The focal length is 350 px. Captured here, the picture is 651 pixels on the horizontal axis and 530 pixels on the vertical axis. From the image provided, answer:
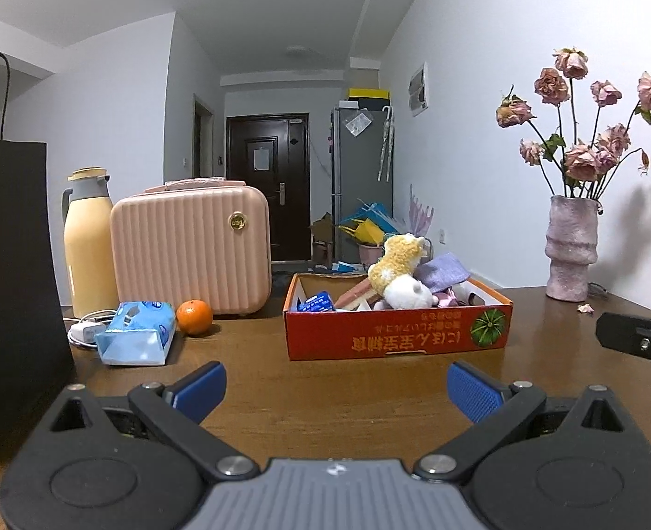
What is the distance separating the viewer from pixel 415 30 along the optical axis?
2144mm

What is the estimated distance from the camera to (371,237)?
277.9cm

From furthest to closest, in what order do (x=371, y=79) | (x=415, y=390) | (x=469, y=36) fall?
(x=371, y=79), (x=469, y=36), (x=415, y=390)

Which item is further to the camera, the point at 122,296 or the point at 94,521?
the point at 122,296

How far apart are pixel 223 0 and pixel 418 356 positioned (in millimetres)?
3118

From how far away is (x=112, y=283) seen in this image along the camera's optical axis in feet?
1.998

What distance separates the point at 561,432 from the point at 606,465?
0.053 ft

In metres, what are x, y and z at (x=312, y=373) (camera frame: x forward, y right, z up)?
(0.427, -0.018, -0.137)

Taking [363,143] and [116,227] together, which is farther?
[363,143]

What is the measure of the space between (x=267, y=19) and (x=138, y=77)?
1320mm

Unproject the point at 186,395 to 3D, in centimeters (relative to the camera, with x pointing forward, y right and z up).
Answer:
(10.4, -4.7, -4.3)

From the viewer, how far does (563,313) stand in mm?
584

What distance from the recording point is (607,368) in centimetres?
35.9

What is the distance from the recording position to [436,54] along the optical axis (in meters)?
1.846

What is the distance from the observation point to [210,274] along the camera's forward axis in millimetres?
598

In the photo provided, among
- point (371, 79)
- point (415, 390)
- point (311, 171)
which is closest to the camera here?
point (415, 390)

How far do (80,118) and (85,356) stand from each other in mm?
3046

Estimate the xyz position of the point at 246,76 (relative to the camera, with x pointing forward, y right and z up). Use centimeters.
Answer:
(419.4, -109.9, 259.4)

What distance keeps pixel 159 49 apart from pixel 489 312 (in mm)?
3165

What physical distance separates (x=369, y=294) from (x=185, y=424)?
522 mm

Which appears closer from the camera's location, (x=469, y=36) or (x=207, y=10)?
(x=469, y=36)

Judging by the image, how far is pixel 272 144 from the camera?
4.678m

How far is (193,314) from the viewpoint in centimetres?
53.6
